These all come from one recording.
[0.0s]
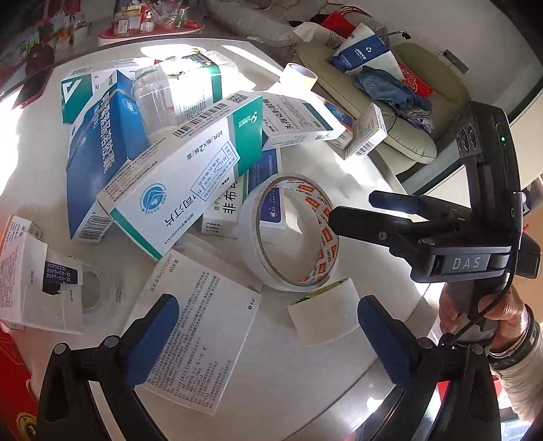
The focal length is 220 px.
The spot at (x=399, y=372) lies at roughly 2.1 inches from the camera.
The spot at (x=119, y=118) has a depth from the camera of 3.8 inches.
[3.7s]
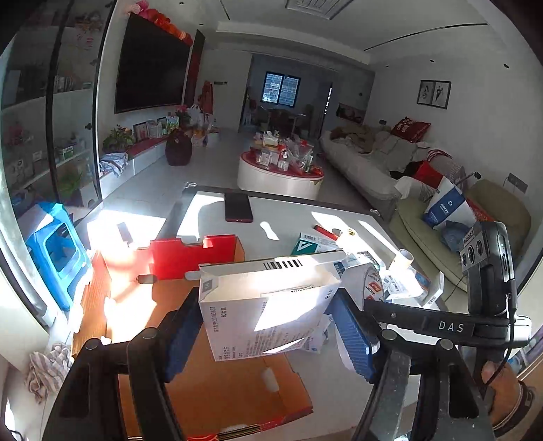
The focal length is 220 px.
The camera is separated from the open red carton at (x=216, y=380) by 8.7 inches.
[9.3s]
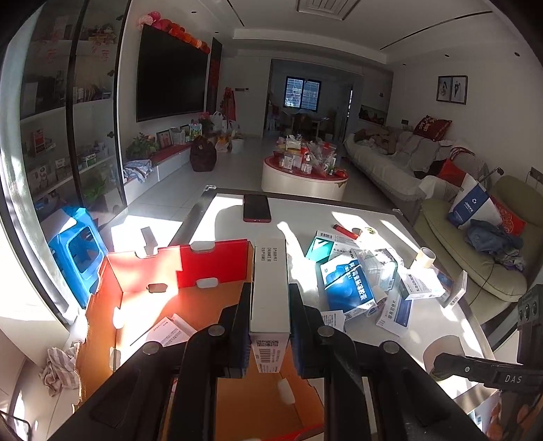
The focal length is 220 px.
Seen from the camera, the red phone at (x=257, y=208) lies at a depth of 24.4 inches.
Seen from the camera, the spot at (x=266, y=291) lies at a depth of 3.7 inches.
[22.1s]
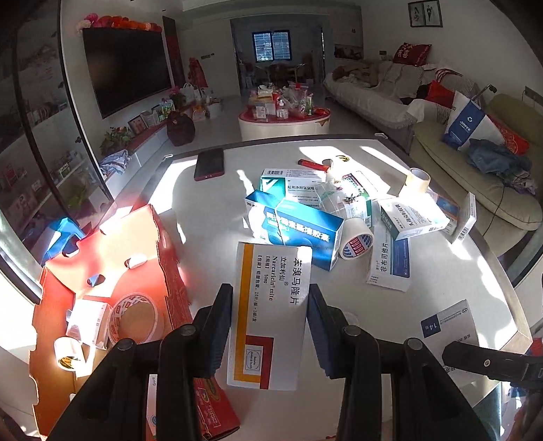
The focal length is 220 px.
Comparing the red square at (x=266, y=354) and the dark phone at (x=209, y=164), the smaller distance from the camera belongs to the red square.
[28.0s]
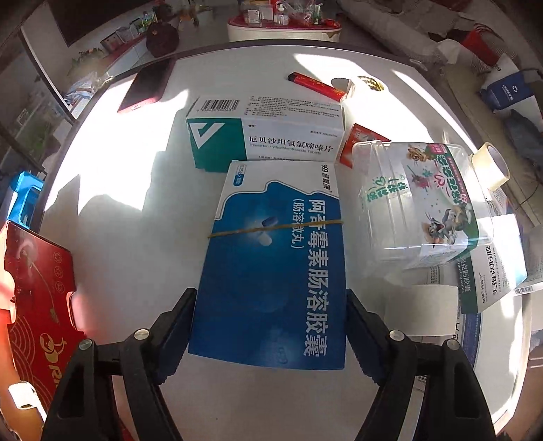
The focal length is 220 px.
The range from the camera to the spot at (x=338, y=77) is 9.0 inches.
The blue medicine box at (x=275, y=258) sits 4.1 inches from the camera.
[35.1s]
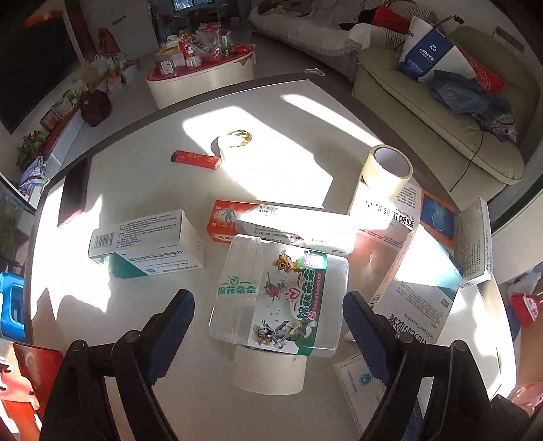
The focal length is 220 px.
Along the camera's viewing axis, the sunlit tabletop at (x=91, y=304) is 7.0 inches out.
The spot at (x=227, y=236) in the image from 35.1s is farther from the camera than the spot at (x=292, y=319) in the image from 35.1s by 3.2 inches.
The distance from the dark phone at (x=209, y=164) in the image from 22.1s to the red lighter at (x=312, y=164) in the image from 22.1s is 10.2 inches.
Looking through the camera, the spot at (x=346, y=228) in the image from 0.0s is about 4.9 inches away.
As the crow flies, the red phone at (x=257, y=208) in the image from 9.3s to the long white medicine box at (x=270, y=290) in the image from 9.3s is 20.9 inches.
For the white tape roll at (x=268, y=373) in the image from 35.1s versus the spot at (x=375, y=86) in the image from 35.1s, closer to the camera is the white tape roll at (x=268, y=373) in the image from 35.1s.
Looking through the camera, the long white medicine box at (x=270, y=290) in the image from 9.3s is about 3.7 inches away.
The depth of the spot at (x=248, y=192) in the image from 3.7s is 29.0 inches.
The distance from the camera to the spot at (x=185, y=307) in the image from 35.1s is 3.7 inches.
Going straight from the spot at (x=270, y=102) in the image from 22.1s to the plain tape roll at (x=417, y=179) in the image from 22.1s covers 53.6 inches.
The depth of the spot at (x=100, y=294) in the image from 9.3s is 8.6 inches.
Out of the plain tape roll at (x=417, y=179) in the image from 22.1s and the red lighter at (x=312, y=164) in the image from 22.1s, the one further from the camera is the red lighter.
